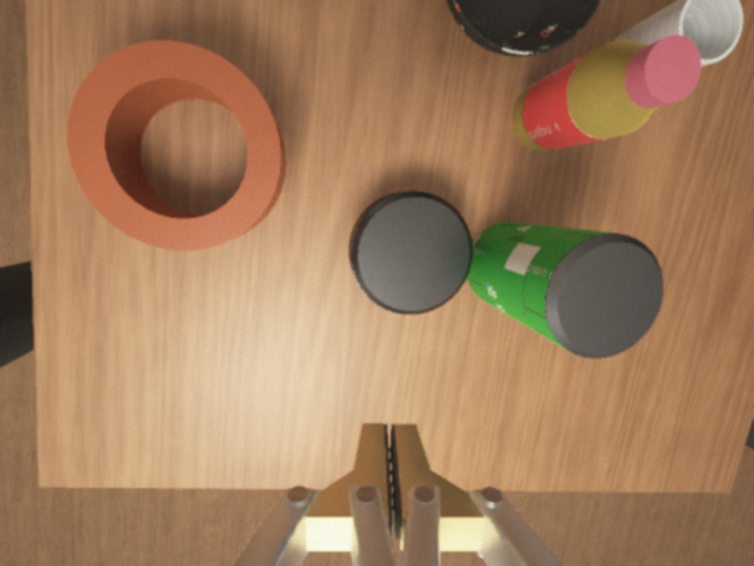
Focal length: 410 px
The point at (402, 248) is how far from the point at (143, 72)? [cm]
17.7 centimetres
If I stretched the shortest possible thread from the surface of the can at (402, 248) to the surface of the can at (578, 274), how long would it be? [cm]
0.6 centimetres
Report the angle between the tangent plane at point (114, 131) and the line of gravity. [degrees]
0 degrees
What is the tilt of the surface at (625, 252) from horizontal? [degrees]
0 degrees
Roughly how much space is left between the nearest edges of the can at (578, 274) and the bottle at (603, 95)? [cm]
5.5 centimetres
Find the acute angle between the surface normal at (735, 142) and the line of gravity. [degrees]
0 degrees
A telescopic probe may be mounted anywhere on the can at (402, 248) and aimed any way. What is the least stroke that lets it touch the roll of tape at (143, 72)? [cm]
5.6 centimetres
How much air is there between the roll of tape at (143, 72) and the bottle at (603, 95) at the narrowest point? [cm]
16.7 centimetres
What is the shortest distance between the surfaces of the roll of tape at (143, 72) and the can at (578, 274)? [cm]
14.5 centimetres
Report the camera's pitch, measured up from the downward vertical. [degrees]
14 degrees
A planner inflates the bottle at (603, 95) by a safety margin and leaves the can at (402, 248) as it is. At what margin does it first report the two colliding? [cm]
7.6 centimetres
